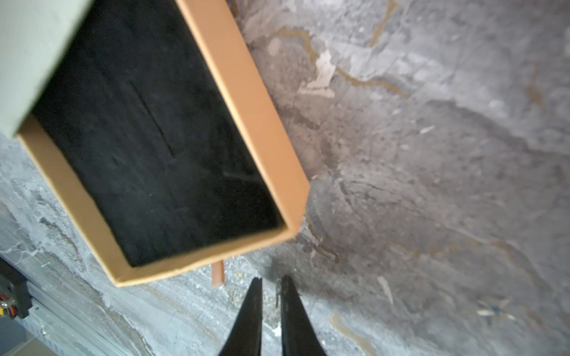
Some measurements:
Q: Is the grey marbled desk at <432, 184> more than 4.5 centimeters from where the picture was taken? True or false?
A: True
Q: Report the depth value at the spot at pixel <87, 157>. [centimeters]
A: About 7.8 centimeters from the camera.
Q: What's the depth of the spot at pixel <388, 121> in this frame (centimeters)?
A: Roughly 6.5 centimeters from the viewpoint.
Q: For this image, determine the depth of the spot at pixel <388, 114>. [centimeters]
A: 6.5 centimeters from the camera.
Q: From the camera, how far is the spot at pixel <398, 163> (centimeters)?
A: About 6.8 centimeters.
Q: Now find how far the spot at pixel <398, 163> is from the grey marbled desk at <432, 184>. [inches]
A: They're about 0.5 inches apart.
